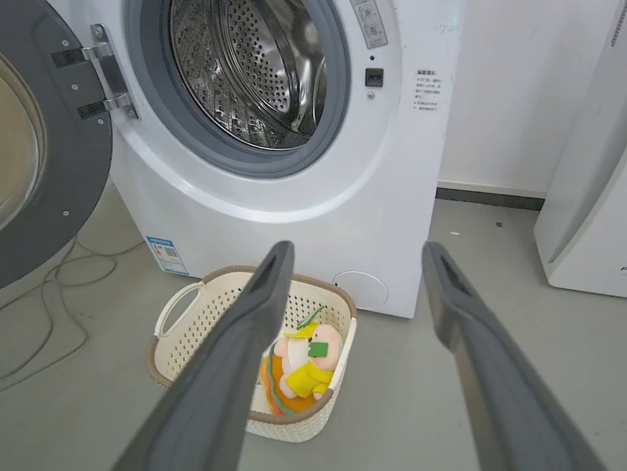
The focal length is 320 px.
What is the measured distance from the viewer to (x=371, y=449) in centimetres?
49.7

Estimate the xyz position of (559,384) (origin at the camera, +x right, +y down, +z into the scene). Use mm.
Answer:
(443, 272, 528)

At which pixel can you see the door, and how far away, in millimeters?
(7, 164), 458 millimeters

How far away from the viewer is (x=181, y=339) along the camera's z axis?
569 millimetres

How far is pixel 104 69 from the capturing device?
0.512 metres

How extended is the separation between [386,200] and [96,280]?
79.0 centimetres

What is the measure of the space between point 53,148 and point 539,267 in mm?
987

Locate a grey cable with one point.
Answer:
[33,295]

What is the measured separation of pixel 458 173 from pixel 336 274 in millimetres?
559

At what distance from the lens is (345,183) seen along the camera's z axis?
50.6 cm

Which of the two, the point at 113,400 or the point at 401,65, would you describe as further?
the point at 113,400

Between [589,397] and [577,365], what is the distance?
0.062 m

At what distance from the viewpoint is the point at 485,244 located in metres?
0.826

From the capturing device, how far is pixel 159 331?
1.748 feet

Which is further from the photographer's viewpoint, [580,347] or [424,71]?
[580,347]

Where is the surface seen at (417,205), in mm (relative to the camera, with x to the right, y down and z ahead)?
(154, -45, 467)

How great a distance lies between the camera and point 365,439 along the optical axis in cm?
51.0

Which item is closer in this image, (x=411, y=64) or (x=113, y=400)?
(x=411, y=64)

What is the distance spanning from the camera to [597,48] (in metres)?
0.620
